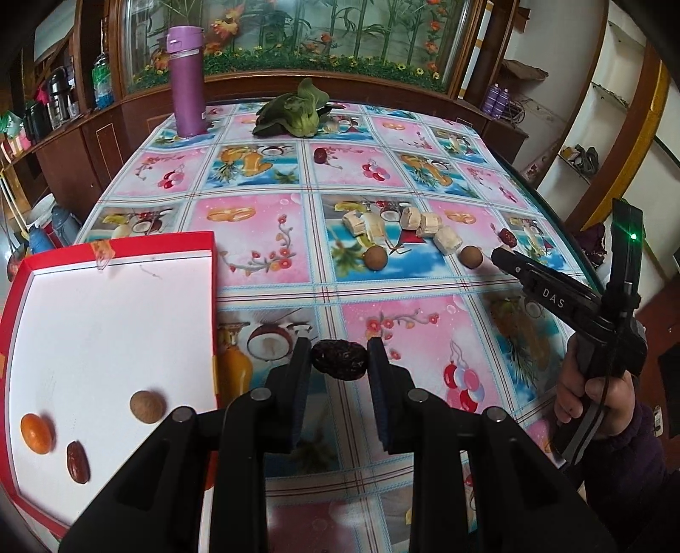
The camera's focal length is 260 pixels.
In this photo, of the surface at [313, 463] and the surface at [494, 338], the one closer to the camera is the surface at [313, 463].
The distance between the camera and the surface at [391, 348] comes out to 19.5 centimeters.
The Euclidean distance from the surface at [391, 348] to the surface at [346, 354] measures 9.4 centimeters.
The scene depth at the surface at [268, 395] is 7.5 centimeters.
